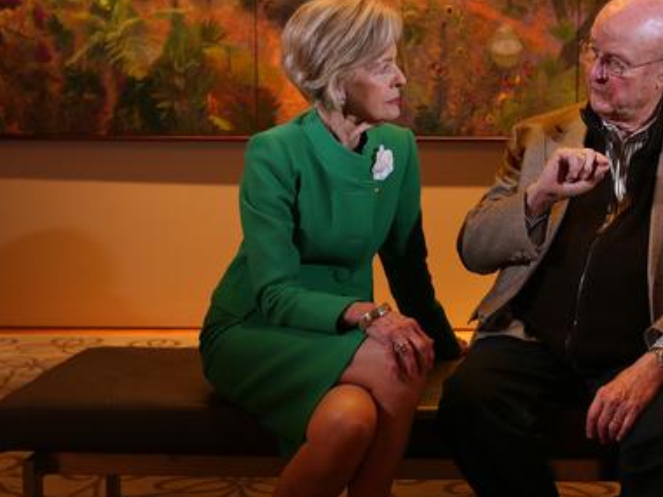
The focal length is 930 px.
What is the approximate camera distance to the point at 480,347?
2123 mm

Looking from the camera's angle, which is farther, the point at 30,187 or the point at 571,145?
the point at 30,187

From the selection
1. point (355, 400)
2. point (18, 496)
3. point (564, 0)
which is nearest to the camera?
point (355, 400)

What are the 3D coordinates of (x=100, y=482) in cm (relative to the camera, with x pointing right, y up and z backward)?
(-70, -71, -289)

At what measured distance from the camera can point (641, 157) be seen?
2.06 meters

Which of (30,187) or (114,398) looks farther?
(30,187)

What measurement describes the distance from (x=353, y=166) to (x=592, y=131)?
0.56 m

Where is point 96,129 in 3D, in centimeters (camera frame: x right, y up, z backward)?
(-122, 62, -493)

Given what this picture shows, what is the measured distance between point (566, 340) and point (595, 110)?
0.53 meters

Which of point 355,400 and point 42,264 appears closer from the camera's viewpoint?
point 355,400

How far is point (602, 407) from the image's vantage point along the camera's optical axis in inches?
73.2

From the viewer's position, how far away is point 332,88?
2184 mm

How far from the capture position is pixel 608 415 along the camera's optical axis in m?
1.86

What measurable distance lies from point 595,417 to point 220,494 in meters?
1.30

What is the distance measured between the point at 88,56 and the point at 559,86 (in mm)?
2422

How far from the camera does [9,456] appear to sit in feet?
10.2

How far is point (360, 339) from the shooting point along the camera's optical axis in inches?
78.6

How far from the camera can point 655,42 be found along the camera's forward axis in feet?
6.54

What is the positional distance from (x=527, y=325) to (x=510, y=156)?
0.41 m

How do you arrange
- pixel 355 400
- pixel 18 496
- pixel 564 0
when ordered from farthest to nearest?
pixel 564 0 > pixel 18 496 > pixel 355 400

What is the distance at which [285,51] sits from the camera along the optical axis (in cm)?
222

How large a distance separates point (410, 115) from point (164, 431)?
296cm

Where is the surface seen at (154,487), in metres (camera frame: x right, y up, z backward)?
(-0.53, -0.71, -2.84)
